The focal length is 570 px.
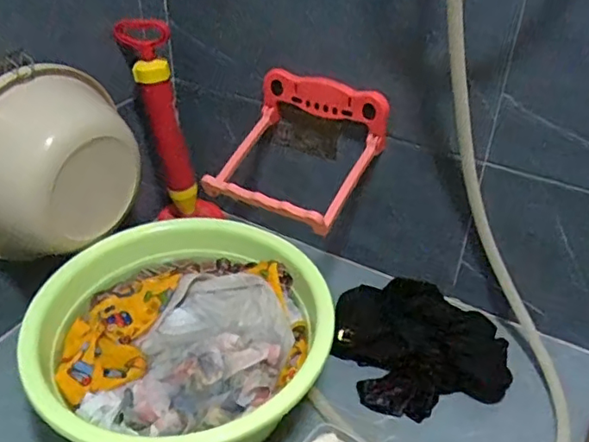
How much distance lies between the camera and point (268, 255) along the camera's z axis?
90.2 centimetres

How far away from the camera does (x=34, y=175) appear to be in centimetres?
80.7

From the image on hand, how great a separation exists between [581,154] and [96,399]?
70.8 cm

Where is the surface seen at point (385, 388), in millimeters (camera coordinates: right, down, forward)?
(137, 253, 866)

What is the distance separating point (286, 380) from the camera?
2.365 ft

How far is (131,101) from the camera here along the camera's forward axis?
1.027 m

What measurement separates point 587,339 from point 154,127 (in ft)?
2.751

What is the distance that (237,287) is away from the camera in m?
0.842

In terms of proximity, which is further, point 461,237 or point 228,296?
point 461,237

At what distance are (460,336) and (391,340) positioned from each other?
10.8 centimetres

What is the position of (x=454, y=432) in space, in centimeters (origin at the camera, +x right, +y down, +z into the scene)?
(22.8, 30.1, 81.5)

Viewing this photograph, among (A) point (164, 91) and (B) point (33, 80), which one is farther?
(A) point (164, 91)

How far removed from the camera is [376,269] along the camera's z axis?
109.9 centimetres

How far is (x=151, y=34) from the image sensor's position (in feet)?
3.101

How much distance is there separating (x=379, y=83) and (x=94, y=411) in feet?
1.966

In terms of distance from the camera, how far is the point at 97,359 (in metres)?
0.754

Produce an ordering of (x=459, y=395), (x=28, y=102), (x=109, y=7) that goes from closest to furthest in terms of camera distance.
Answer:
(x=28, y=102), (x=459, y=395), (x=109, y=7)

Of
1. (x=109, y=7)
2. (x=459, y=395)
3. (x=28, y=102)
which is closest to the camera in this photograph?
(x=28, y=102)

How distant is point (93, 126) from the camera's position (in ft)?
2.742

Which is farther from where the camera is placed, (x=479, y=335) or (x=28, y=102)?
(x=479, y=335)

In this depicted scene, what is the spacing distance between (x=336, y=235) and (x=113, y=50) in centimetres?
52.4

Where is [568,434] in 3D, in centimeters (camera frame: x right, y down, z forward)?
(39.0, 30.3, 81.5)

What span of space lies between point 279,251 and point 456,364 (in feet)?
1.067
